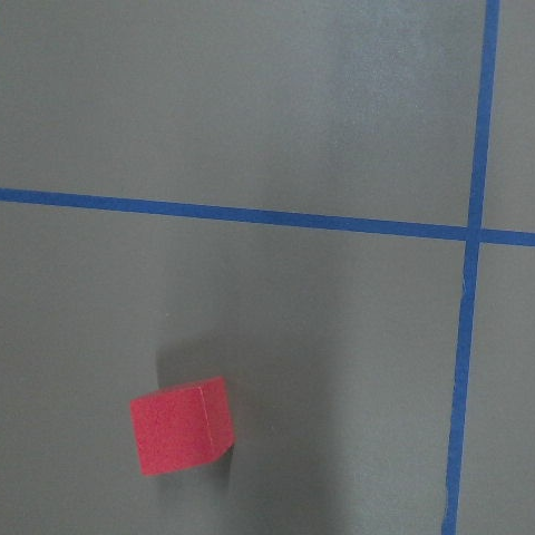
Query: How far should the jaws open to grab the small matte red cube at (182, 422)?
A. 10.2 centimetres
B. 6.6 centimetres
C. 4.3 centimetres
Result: B
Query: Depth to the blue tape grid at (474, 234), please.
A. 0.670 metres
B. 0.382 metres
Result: B
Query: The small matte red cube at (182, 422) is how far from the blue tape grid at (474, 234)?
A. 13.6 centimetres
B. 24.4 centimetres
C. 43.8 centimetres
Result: B
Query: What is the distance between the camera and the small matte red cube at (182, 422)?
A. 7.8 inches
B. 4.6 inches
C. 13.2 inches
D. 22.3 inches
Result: C
